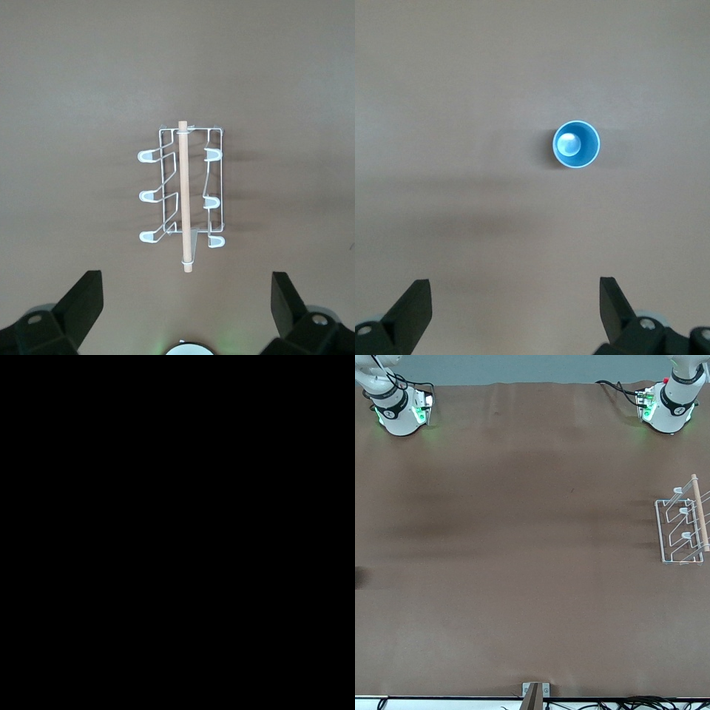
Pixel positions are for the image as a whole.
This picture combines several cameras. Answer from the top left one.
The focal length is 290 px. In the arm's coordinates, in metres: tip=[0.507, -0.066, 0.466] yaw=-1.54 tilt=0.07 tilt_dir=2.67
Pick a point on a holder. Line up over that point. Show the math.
Holder: at (212, 202)
Going straight down, the gripper lands at: (207, 177)
Offset right in the image ≈ 0.012 m
Offset up in the image ≈ -0.019 m
Image right, in the arm's axes = (cos(yaw), sin(yaw)) = (cos(-1.54), sin(-1.54)) = (0.031, -1.000)
Image up, in the arm's axes = (-sin(yaw), cos(yaw)) = (1.000, 0.031)
Move = offset right × image right + offset up × image up = 0.012 × (0.031, -1.000) + (-0.019) × (1.000, 0.031) = (-0.019, -0.013) m
Target = tip + move = (0.507, -0.066) + (-0.019, -0.013) = (0.488, -0.079) m
Distance to move = √((-0.019)² + (-0.013)²) = 0.023 m
Lined up before the move (within 0.02 m)? 0.023 ≥ 0.02, so no
